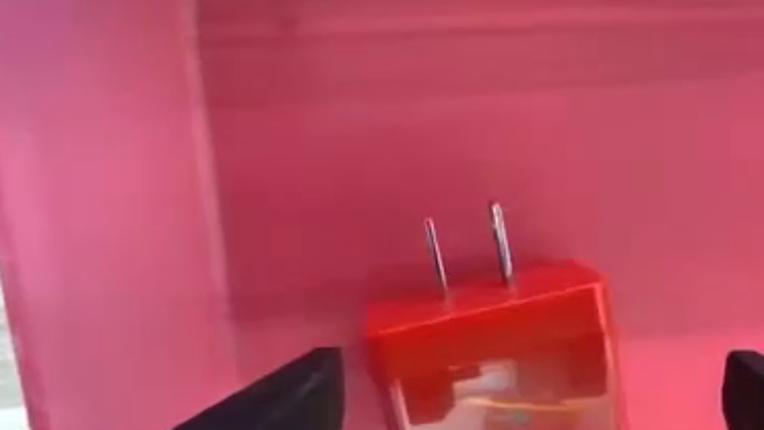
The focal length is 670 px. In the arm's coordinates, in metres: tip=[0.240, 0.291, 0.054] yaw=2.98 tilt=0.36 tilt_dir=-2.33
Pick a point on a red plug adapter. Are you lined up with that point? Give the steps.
Red plug adapter: pixel (504, 420)
Where the gripper would land: (509, 372)
Gap right in the image ≈ -0.001 m
Gap up in the image ≈ -0.009 m
Image right, in the arm's axes = (cos(yaw), sin(yaw)) = (cos(2.98), sin(2.98)) = (-0.987, 0.161)
Image up, in the arm's axes = (-sin(yaw), cos(yaw)) = (-0.161, -0.987)
Move = gap right × image right + gap up × image up = -0.001 × (-0.987, 0.161) + (-0.009) × (-0.161, -0.987) = (0.002, 0.009) m
Goal = tip + move = (0.240, 0.291) + (0.002, 0.009) = (0.242, 0.300) m
Length of the move = √(0.002² + 0.009²) = 0.009 m
Lined up (within 0.02 m)? 0.009 < 0.02, so yes
